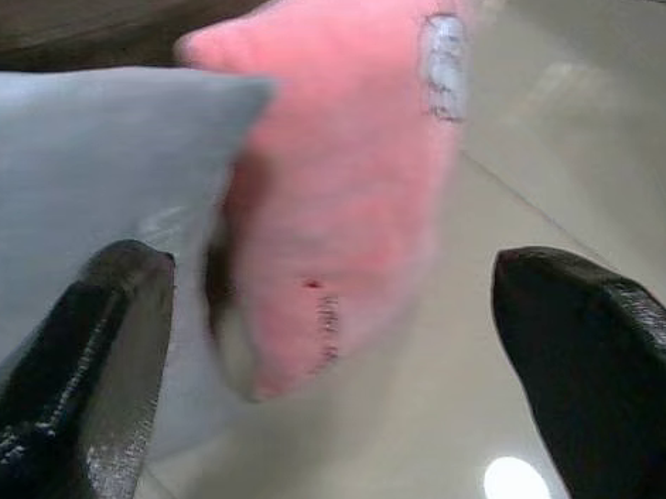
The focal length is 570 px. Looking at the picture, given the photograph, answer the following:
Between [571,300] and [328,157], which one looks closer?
[571,300]

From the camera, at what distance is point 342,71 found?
0.359 m

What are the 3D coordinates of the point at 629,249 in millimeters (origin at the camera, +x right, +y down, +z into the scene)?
(407, -1, 826)

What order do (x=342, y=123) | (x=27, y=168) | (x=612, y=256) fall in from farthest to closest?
(x=612, y=256), (x=342, y=123), (x=27, y=168)

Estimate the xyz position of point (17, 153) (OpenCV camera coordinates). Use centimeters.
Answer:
(-13.1, -4.0, 22.8)

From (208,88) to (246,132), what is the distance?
0.103 feet

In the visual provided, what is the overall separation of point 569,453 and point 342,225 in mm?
355

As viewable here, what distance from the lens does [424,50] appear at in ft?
1.317

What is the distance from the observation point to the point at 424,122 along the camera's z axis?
1.386 feet

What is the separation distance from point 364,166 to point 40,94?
0.747 feet

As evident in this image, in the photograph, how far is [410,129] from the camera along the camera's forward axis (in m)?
0.417

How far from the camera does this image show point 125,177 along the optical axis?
250 mm

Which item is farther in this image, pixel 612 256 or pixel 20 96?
pixel 612 256

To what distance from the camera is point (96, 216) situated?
0.826 ft

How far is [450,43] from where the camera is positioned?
0.427m

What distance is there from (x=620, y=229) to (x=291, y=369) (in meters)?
0.546

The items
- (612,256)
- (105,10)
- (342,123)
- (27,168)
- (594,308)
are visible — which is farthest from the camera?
(612,256)

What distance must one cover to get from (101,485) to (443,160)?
1.374 feet

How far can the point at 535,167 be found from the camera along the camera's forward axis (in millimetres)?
844

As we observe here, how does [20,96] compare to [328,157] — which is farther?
[328,157]

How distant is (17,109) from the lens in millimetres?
229

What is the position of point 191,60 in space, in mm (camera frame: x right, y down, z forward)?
(-79, -106, 312)
